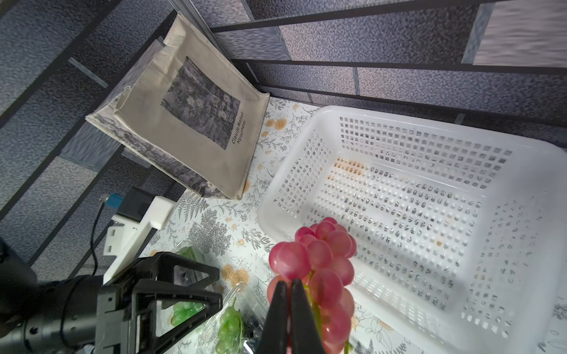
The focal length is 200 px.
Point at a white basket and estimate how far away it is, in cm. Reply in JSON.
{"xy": [368, 118], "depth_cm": 35.3}
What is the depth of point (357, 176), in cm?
41.9
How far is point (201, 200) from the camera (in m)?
0.592
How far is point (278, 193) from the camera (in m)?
0.381
